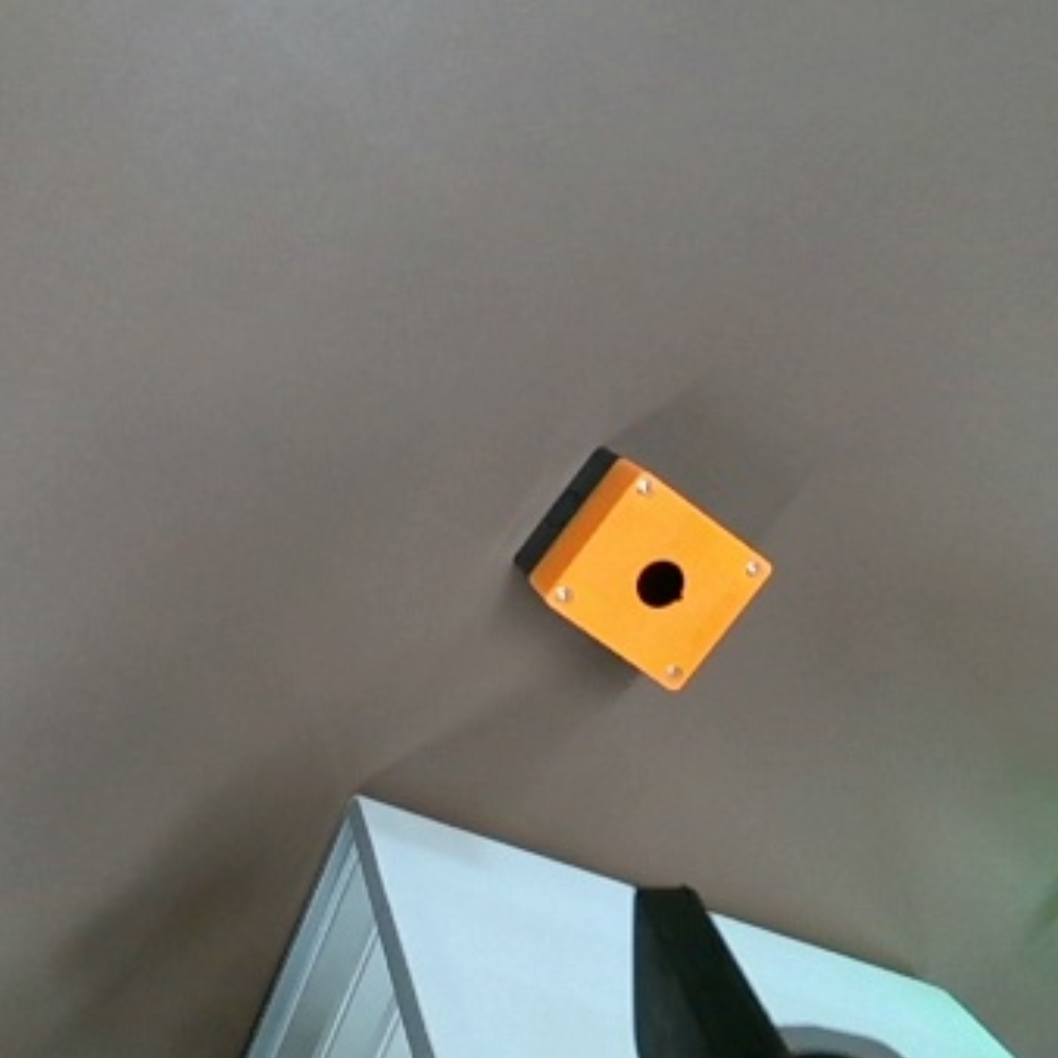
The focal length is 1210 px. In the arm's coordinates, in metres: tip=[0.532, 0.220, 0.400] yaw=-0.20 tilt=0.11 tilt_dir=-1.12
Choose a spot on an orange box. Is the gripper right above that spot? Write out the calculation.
Orange box: at (631, 560)
Spot straight below the gripper: (264, 422)
Error right in the picture ≈ 0.156 m
Error up in the picture ≈ -0.054 m
Picture right, in the arm's axes = (cos(yaw), sin(yaw)) = (cos(-0.20), sin(-0.20)) = (0.980, -0.199)
Picture up, in the arm's axes = (-sin(yaw), cos(yaw)) = (0.199, 0.980)
Move = error right · picture right + error up · picture up = 0.156 · (0.980, -0.199) + (-0.054) · (0.199, 0.980) = (0.142, -0.084) m
Target = tip + move = (0.532, 0.220) + (0.142, -0.084) = (0.674, 0.136) m
Length of the move = √(0.142² + (-0.084)²) = 0.165 m
Lined up (within 0.02 m)? 0.165 ≥ 0.02, so no
